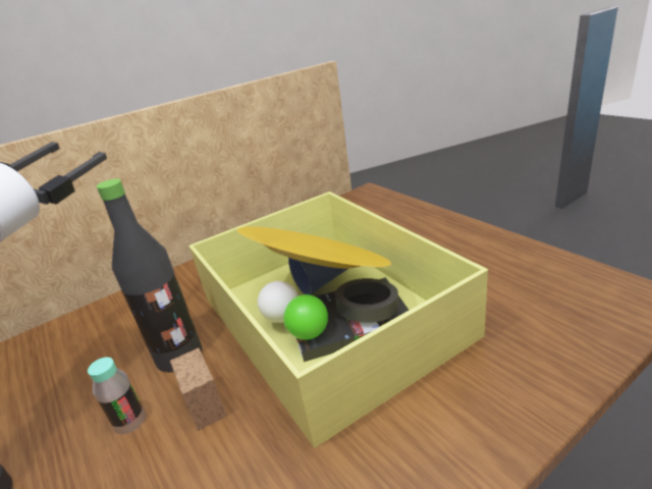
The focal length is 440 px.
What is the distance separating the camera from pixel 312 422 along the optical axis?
1.695ft

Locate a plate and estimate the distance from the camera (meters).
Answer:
[313,249], 0.750 meters

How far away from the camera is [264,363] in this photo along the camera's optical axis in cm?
60.2

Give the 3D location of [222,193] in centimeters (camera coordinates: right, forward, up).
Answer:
(-25.6, 109.2, 12.7)

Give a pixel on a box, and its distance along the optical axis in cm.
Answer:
[198,388], 55.5 cm

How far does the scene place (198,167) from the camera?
40.72 inches

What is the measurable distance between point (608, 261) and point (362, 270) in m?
2.02

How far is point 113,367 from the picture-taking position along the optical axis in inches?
22.21

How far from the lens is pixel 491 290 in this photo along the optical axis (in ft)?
2.46

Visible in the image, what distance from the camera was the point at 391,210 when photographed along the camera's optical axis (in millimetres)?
1063

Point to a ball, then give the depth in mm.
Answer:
(305, 317), 634 mm

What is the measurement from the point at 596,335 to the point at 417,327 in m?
0.28

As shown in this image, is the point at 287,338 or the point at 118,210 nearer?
the point at 118,210

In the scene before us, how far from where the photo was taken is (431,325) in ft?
1.89

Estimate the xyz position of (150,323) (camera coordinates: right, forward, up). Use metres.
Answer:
(-0.253, 0.636, -0.114)

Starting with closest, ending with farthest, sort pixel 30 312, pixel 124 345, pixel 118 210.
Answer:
pixel 118 210 → pixel 124 345 → pixel 30 312

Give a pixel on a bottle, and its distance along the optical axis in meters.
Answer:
(148,282), 0.606 meters

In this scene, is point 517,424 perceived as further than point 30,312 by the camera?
No

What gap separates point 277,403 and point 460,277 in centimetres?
31.6

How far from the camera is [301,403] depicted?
0.51m

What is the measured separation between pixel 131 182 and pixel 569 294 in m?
0.88
